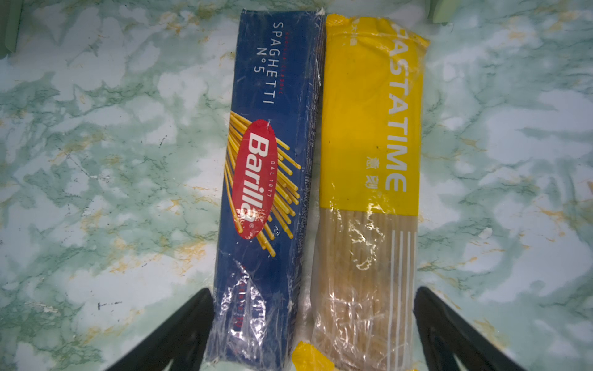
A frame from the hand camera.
Which way and how far, horizontally and vertically, to line the fingers up with the dark blue Barilla box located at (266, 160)? -> Left: 0.033 metres; up: 0.029 metres
Which way and how far, horizontally and vertically, to line the fingers up with the yellow bag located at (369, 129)? -> Right: 0.044 metres; up: 0.049 metres
How far does the hand need to go straight ahead to be even with the dark blue Barilla box? -> 0.084 metres
Tell me the distance between the camera and the yellow bag. -> 0.156 metres
